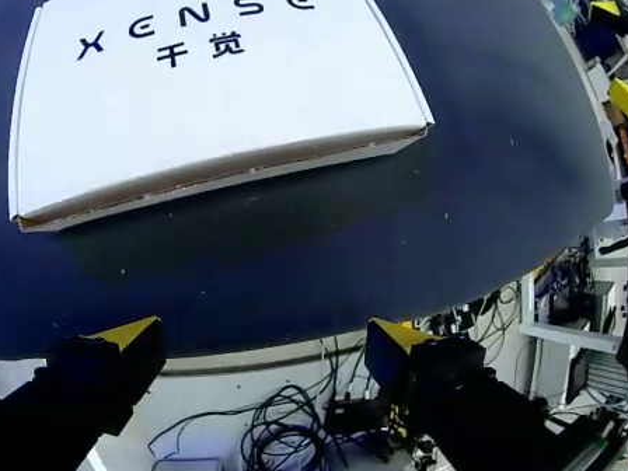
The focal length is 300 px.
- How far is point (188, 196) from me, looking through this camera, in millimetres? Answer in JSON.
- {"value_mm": 133}
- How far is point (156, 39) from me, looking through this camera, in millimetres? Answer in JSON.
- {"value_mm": 94}
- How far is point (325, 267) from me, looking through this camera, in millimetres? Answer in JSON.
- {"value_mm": 148}
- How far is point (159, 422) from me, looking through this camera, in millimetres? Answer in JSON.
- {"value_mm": 688}
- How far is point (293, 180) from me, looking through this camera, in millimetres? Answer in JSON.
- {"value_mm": 146}
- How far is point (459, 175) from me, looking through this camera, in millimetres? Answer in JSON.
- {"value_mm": 172}
